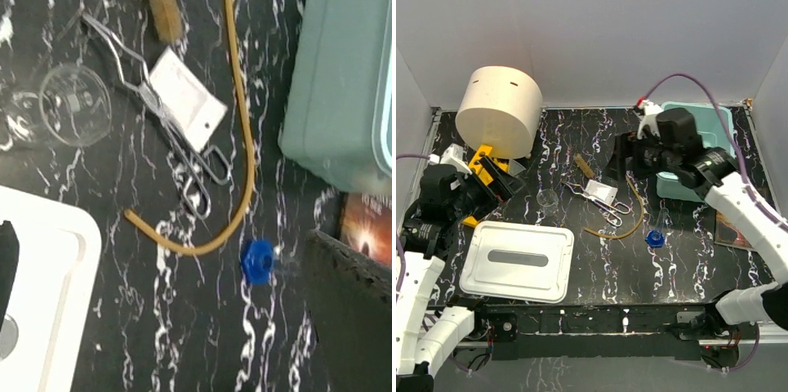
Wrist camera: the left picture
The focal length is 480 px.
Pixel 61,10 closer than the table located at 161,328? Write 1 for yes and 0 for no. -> 1
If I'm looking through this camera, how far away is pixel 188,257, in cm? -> 50.4cm
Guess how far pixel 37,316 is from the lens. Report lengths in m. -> 0.370m
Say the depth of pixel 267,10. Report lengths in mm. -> 600mm
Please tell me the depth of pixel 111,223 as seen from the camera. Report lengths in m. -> 0.435m
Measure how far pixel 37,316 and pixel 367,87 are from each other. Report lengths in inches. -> 15.7in
